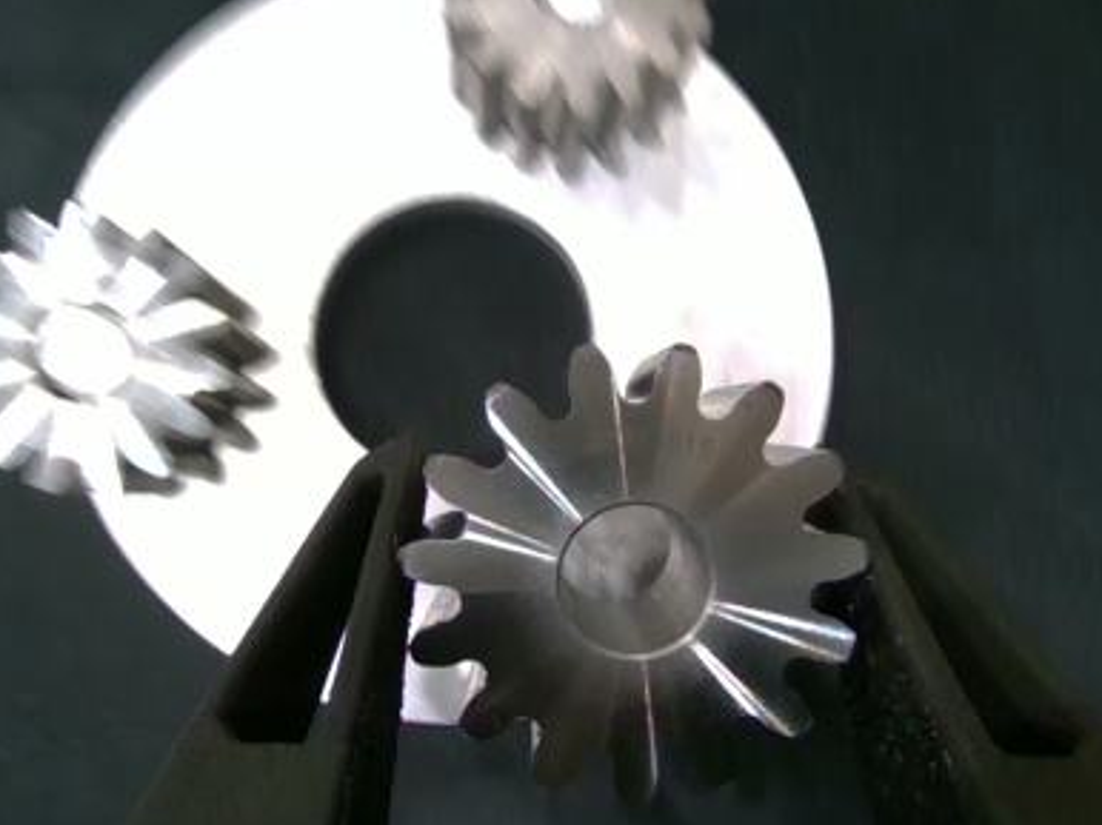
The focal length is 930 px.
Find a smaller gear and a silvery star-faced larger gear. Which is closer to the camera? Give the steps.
Smaller gear: pixel (101, 355), depth: about 13.2 cm
Silvery star-faced larger gear: pixel (629, 555), depth: about 9.8 cm
Comparison: 9.8 < 13.2
Closer: silvery star-faced larger gear
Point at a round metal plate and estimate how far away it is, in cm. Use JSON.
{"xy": [292, 129], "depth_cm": 16.4}
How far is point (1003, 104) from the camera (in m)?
0.18
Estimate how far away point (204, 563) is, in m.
0.16
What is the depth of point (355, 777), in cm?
7.6
